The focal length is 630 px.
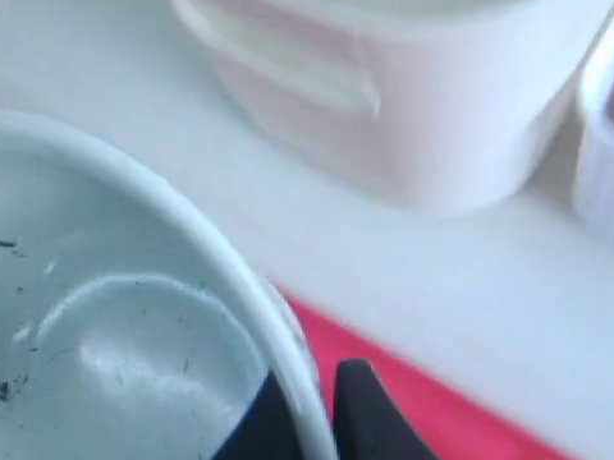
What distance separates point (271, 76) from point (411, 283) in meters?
0.114

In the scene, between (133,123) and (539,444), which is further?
(133,123)

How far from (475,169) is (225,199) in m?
0.134

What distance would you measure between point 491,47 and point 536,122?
5.9 centimetres

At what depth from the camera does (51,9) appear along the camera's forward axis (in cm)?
38.1

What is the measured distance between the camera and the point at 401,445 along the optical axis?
8.5cm

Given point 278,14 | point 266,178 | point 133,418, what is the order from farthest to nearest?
point 266,178, point 278,14, point 133,418

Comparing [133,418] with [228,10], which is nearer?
[133,418]

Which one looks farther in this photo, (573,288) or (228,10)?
(573,288)

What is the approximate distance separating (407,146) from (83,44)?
0.772 ft

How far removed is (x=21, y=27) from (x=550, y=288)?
0.330 m

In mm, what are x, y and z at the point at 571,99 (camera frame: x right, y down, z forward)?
(91, -45, 217)

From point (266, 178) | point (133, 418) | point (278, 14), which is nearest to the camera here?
point (133, 418)

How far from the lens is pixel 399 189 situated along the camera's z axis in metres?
0.266

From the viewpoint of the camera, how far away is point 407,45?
0.153 m

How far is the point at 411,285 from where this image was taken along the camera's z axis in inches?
11.05

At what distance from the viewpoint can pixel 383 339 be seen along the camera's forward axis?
274 mm

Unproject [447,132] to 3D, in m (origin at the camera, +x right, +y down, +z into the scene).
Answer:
(0.044, -0.031, 0.197)

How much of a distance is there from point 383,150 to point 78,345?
0.416 feet

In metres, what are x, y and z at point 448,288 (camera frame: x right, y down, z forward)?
(0.062, 0.026, 0.276)

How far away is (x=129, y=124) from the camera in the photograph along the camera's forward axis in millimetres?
341

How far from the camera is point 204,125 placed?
13.02 inches

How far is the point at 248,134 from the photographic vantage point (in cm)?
32.3
